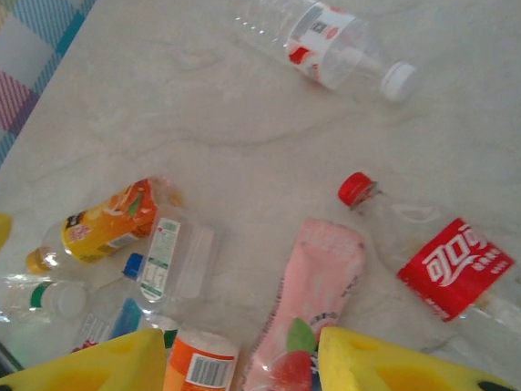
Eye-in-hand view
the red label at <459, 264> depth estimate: 24 centimeters.
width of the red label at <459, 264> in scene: 6 centimeters.
